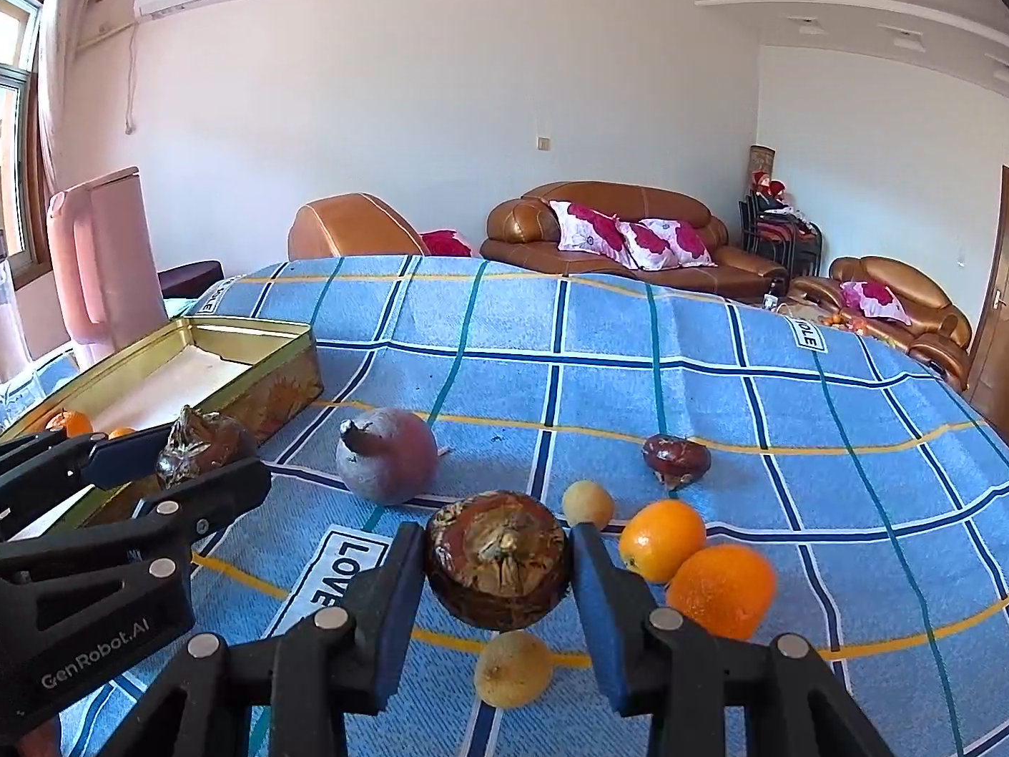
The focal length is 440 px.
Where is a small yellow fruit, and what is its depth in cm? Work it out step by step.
Pixel: (586, 501)
Endpoints: (563, 502), (613, 506)
Size in pixels = sqrt((613 - 563)^2 + (506 - 502)^2) = 50 px
Actual size: about 2.4 cm
Depth = focal length * actual size / size in pixels = 440 * 2.4 / 50 = 21.1 cm
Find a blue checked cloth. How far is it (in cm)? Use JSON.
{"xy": [868, 485], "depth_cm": 21.3}
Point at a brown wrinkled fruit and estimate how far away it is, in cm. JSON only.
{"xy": [677, 459], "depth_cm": 22.1}
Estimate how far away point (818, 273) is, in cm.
293.2
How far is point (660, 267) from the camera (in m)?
2.268
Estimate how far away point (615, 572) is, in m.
0.091
